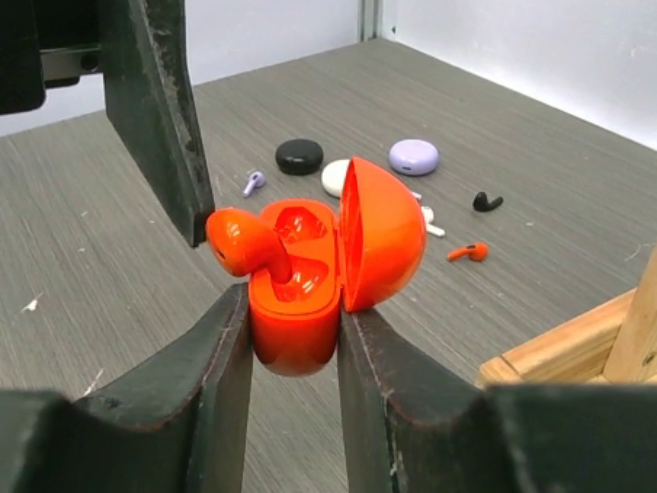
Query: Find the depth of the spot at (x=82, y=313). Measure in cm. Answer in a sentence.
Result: The spot at (x=82, y=313) is at a depth of 42.0cm.
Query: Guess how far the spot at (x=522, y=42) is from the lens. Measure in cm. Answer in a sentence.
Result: The distance from the camera to the spot at (x=522, y=42) is 72.5cm.
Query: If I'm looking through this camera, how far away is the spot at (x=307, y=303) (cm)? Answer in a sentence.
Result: The spot at (x=307, y=303) sits 12.3cm from the camera.
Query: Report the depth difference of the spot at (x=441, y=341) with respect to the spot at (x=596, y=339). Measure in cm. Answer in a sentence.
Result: The extra depth of the spot at (x=441, y=341) over the spot at (x=596, y=339) is 6.1cm.
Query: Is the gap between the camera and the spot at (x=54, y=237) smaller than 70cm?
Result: Yes.
